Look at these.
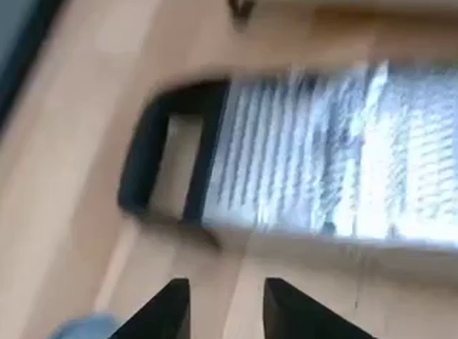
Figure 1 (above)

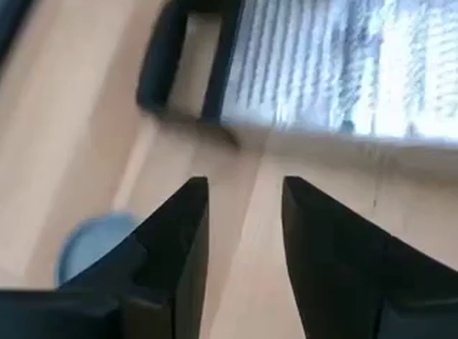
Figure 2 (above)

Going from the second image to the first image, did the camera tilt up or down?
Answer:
up
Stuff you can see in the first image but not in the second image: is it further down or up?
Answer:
up
